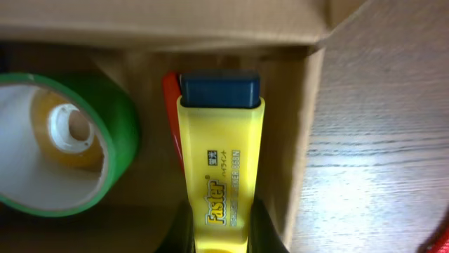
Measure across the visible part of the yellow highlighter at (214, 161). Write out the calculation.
Actual span ≈ 2.5 cm
Edges: (184, 161), (257, 161)
Span in the image = 257 − 184 = 73 px
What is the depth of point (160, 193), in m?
0.196
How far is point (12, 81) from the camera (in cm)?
12.1
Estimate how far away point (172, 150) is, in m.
0.186
